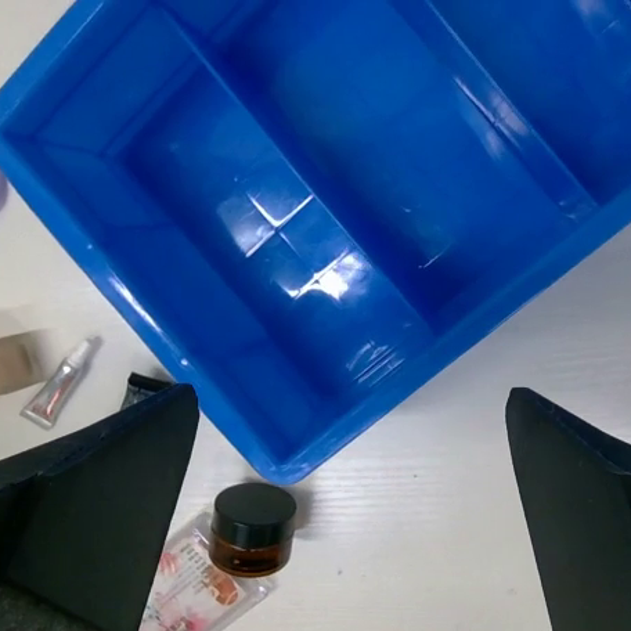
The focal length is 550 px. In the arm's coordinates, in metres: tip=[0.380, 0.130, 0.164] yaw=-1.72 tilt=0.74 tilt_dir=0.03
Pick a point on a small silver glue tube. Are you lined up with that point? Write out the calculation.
Small silver glue tube: at (43, 411)
Where the gripper would land if lowered straight down: (406, 326)
Error right in the image ≈ -0.223 m
Error up in the image ≈ -0.057 m
Image right, in the arm's axes = (cos(yaw), sin(yaw)) = (cos(-1.72), sin(-1.72)) = (-0.149, -0.989)
Image up, in the arm's axes = (-sin(yaw), cos(yaw)) = (0.989, -0.149)
Move = error right · image right + error up · image up = -0.223 · (-0.149, -0.989) + (-0.057) · (0.989, -0.149) = (-0.023, 0.229) m
Goal = tip + move = (0.380, 0.130) + (-0.023, 0.229) = (0.357, 0.359) m
Distance to move = √((-0.023)² + 0.229²) = 0.230 m
Lined up (within 0.02 m)? 0.230 ≥ 0.02, so no
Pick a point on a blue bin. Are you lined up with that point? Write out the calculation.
Blue bin: at (313, 193)
Where the gripper would land if lowered straight down: (406, 326)
Error right in the image ≈ -0.038 m
Error up in the image ≈ 0.066 m
Image right, in the arm's axes = (cos(yaw), sin(yaw)) = (cos(-1.72), sin(-1.72)) = (-0.149, -0.989)
Image up, in the arm's axes = (-sin(yaw), cos(yaw)) = (0.989, -0.149)
Move = error right · image right + error up · image up = -0.038 · (-0.149, -0.989) + 0.066 · (0.989, -0.149) = (0.071, 0.028) m
Goal = tip + move = (0.380, 0.130) + (0.071, 0.028) = (0.451, 0.158) m
Distance to move = √(0.071² + 0.028²) = 0.076 m
Lined up (within 0.02 m)? 0.076 ≥ 0.02, so no
